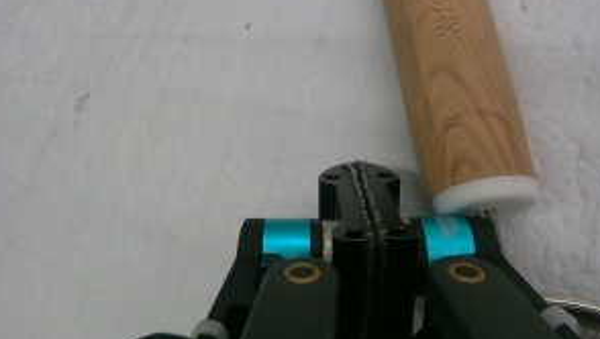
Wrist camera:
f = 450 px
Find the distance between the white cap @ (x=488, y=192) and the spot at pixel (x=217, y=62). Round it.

10cm

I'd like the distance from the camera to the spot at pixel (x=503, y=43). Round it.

11cm

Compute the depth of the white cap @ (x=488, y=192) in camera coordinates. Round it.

8cm

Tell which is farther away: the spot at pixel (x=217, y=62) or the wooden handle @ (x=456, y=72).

The spot at pixel (x=217, y=62)

